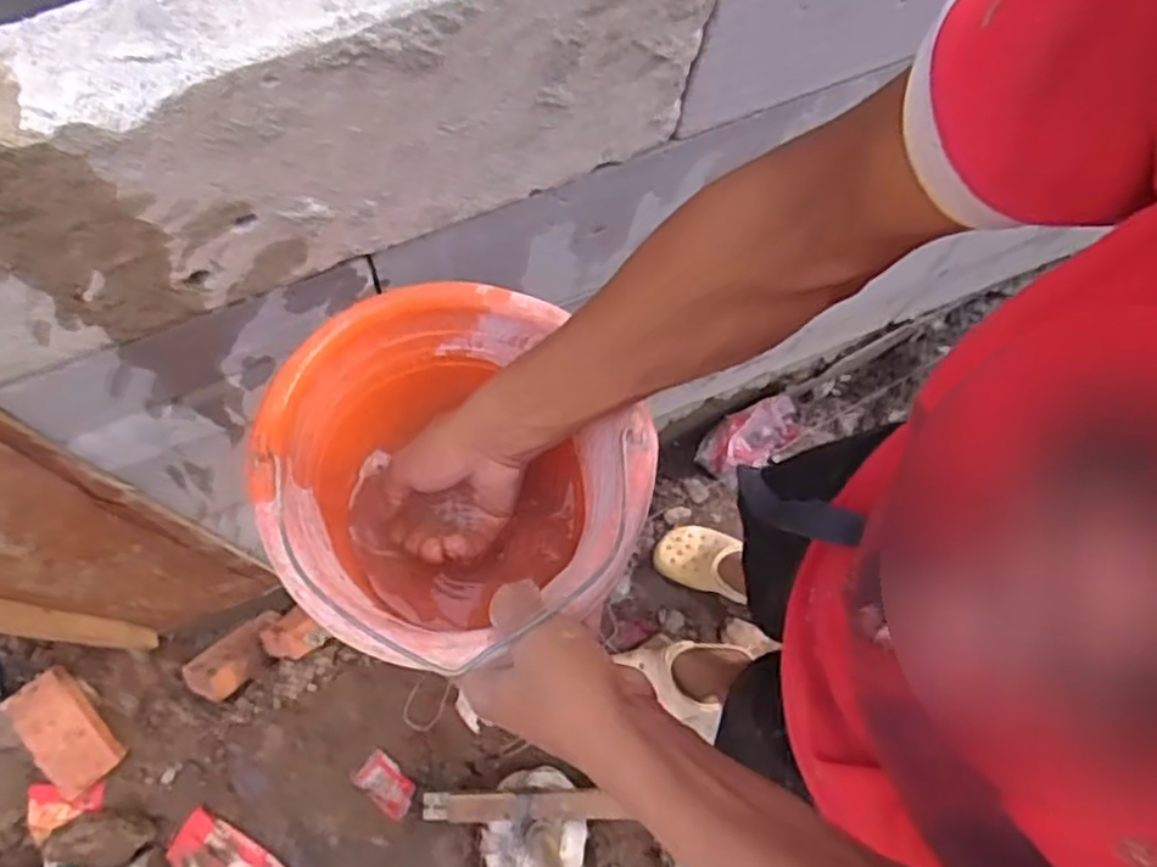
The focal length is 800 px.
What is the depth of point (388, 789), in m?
1.294
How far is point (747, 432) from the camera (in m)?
1.477
